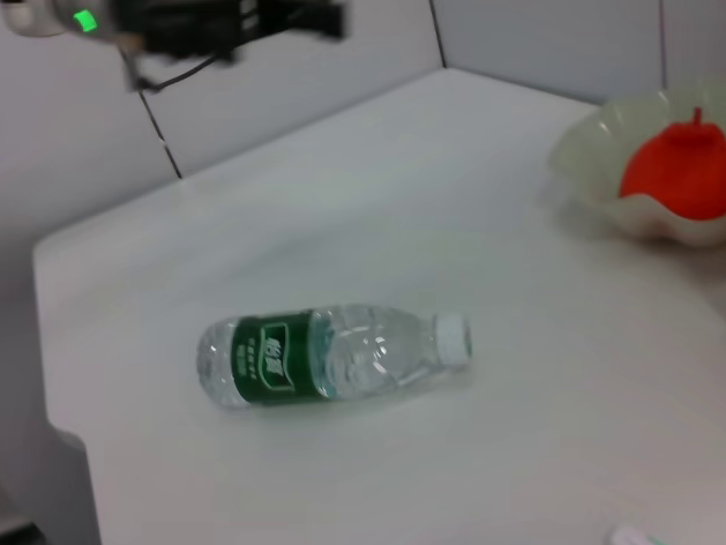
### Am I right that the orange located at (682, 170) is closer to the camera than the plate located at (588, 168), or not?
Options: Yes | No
Yes

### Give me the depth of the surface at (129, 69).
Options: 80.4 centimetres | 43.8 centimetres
80.4 centimetres

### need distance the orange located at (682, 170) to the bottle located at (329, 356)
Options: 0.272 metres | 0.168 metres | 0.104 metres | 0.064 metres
0.272 metres

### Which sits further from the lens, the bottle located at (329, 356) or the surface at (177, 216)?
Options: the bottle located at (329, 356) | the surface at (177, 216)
the surface at (177, 216)

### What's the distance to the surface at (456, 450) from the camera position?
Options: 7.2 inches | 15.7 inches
15.7 inches

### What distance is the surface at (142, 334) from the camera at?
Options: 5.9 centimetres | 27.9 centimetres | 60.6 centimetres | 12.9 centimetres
60.6 centimetres

